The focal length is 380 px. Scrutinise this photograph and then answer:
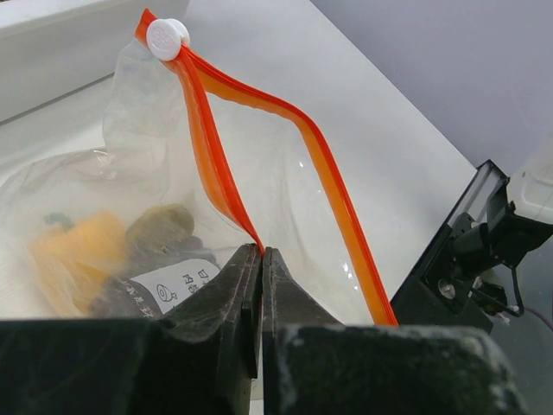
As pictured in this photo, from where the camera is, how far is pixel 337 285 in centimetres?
44.7

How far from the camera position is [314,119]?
1.960 feet

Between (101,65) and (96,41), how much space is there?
1.80 inches

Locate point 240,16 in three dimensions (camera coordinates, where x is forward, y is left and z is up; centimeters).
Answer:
(65.0, 6.2, 33.0)

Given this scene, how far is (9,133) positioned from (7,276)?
5.94 inches

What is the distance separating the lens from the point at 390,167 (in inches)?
24.47

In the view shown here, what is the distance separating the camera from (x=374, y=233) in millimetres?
527

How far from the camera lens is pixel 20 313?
30.3 cm

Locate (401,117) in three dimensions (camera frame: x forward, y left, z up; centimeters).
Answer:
(71.7, -23.8, 17.2)

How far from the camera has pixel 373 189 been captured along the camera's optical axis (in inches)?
22.58

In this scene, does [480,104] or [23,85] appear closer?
[23,85]

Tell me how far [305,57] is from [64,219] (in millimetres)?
506

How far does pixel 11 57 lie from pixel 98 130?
0.391 feet

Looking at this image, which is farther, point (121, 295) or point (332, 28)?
point (332, 28)

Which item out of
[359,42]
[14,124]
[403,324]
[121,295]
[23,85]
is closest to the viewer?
[121,295]

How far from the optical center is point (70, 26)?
0.33 metres

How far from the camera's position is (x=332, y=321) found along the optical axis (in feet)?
0.25

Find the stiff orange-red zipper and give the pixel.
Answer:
(326,173)
